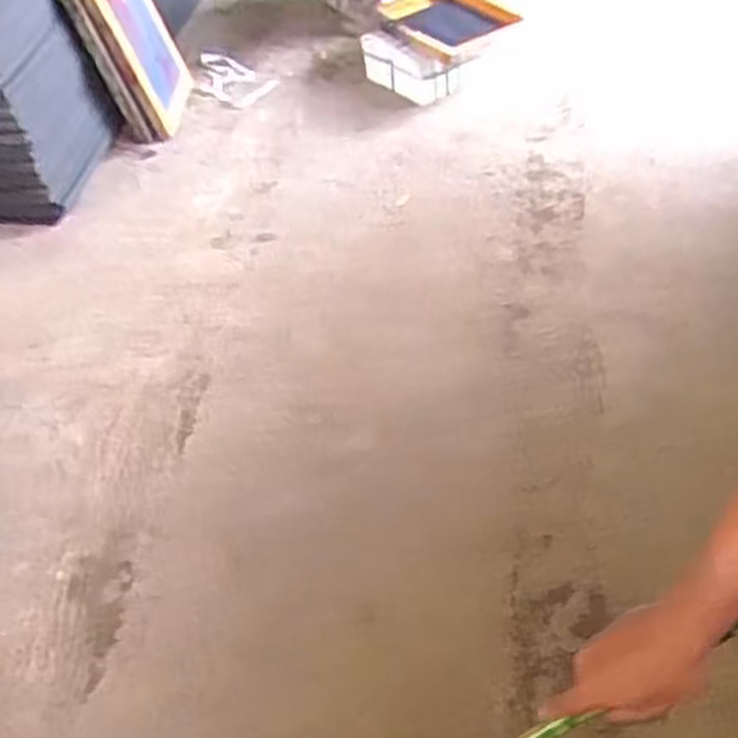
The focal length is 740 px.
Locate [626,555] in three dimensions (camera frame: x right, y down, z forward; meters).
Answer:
(0.524, 0.378, 1.434)

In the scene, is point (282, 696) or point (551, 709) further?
point (282, 696)

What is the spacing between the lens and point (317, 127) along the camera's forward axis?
233.6cm

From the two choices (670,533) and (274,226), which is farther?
(274,226)

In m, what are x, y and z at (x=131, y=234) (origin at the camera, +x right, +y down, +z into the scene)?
(-0.608, -0.323, 2.031)

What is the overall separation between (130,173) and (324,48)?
0.788 metres

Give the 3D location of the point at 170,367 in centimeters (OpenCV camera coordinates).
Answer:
(-45.1, 0.9, 172.9)

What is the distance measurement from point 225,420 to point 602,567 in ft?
2.820

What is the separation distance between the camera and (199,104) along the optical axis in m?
2.455

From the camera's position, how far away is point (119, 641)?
129.7 centimetres

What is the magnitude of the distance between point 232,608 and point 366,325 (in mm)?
747

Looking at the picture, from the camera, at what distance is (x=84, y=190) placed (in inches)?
86.38

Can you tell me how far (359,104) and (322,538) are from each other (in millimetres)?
1460

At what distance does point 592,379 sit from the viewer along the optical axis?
5.339 ft

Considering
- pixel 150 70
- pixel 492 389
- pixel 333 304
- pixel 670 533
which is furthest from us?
pixel 150 70

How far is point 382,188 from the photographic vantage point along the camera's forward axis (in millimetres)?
2223

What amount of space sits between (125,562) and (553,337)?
3.437 ft

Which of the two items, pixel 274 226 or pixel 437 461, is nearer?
pixel 437 461

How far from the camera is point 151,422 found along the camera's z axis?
163.5cm

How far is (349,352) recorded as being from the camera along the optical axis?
1740 mm

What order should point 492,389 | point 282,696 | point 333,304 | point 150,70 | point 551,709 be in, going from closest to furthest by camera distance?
point 551,709 → point 282,696 → point 492,389 → point 333,304 → point 150,70

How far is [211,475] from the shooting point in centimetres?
155.5

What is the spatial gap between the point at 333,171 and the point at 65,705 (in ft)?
5.254
